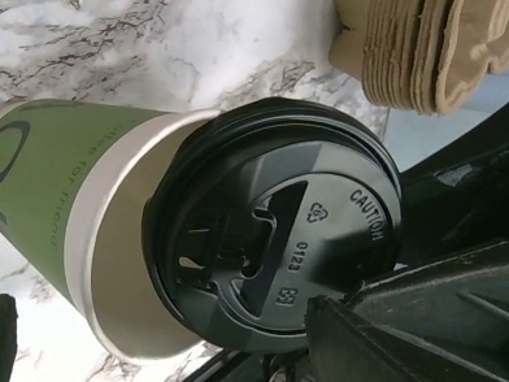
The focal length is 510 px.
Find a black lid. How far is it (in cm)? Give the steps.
Location: (273, 213)
Endpoints: (171, 308), (370, 133)
Apparent size = sqrt((370 - 171)^2 + (308 - 133)^2) = 265 px
Actual size: about 7.8 cm
Depth = focal length * actual size / apparent size = 510 * 7.8 / 265 = 15.0 cm
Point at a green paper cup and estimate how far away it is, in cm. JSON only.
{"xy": [65, 172], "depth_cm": 15.9}
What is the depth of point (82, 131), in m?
0.17
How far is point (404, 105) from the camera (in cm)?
34.4
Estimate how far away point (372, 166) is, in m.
0.14
